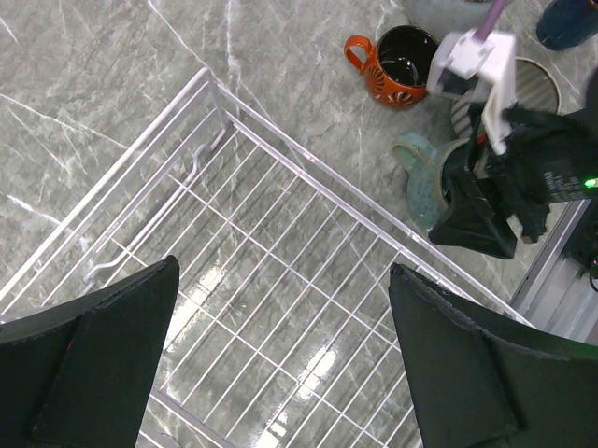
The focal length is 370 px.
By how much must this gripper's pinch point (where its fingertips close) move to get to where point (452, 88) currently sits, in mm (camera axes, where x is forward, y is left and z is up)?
(92, -109, 110)

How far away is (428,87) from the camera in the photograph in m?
0.25

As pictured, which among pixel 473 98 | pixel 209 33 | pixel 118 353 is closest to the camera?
pixel 118 353

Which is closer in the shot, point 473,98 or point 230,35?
point 473,98

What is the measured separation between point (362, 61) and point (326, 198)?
175 mm

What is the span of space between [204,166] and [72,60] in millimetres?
197

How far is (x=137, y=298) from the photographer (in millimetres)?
112

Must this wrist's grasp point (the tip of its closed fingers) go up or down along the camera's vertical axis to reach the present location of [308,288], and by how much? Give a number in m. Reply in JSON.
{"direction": "down", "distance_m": 0.053}

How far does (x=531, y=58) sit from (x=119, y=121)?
1.692ft

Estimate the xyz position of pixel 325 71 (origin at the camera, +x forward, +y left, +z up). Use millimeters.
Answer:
(440, -34, 187)

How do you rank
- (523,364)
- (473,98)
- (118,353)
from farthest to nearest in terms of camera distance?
1. (473,98)
2. (118,353)
3. (523,364)

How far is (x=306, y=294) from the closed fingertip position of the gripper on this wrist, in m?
0.27

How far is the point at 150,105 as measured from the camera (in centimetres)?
42.0

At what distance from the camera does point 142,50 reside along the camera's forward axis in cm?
42.5

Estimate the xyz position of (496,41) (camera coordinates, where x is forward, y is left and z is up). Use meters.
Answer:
(0.225, -0.124, 0.115)

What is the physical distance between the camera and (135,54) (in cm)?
42.4

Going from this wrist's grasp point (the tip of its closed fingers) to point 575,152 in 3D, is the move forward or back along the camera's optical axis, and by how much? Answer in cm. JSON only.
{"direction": "forward", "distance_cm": 8.0}

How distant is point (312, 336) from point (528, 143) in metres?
0.28

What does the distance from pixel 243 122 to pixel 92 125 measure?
170 millimetres

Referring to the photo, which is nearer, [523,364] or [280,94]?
[523,364]

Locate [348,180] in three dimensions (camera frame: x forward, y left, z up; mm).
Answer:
(429, -60, 54)

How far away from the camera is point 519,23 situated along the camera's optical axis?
1.535ft

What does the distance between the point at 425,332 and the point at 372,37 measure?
1.431 ft

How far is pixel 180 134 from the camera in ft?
1.38

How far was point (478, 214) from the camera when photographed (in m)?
0.28

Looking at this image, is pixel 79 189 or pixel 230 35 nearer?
pixel 79 189

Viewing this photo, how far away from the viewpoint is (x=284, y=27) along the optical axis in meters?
0.44
